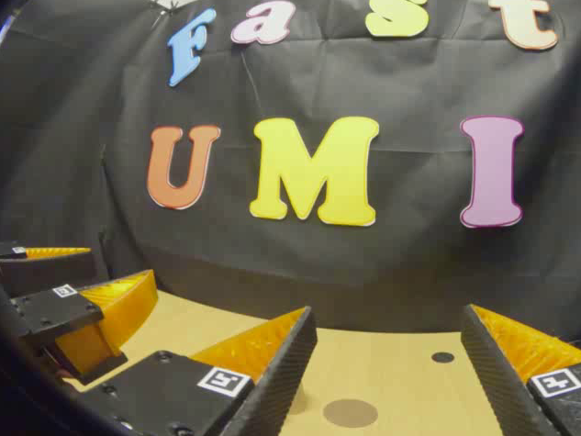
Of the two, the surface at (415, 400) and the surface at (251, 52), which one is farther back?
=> surface at (251, 52)
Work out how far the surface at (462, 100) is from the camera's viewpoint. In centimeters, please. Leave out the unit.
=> 60.5
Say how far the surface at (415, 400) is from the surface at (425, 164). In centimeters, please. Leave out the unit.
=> 61.5
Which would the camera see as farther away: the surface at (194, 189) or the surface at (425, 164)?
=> surface at (194, 189)
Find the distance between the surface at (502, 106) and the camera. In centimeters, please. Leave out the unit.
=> 55.2
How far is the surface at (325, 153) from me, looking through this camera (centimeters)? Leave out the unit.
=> 75.5
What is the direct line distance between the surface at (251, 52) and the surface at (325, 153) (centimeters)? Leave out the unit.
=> 48.6
